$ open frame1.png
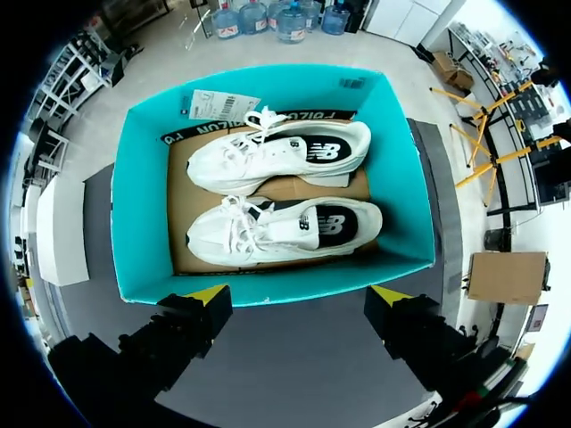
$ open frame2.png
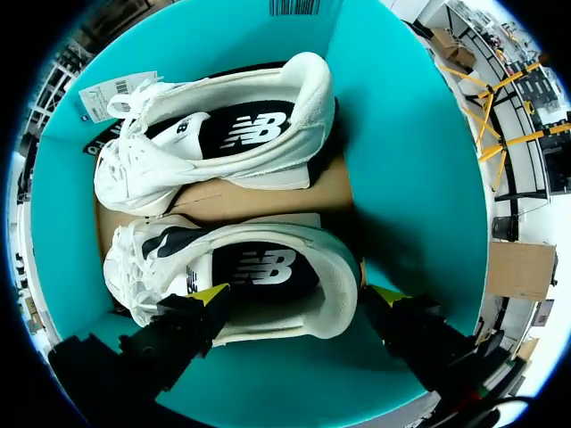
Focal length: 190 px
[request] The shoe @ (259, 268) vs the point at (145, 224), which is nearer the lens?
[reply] the shoe @ (259, 268)
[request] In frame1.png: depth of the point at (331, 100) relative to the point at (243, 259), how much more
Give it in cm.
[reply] 3.7 cm
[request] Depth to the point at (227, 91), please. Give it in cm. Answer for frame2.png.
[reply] 11.6 cm
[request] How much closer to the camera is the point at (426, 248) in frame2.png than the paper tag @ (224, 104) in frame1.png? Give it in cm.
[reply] 15.3 cm
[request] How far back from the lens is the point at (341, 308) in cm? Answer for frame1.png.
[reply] 32.2 cm
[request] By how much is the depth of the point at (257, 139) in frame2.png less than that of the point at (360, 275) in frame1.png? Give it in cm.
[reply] 5.7 cm
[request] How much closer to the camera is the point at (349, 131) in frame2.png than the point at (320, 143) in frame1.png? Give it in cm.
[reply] 12.7 cm
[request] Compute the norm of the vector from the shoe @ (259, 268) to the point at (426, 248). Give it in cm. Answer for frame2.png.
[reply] 12.3 cm
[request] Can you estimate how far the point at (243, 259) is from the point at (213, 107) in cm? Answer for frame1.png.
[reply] 24.2 cm
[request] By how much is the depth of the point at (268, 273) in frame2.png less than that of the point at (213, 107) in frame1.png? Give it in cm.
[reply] 9.5 cm
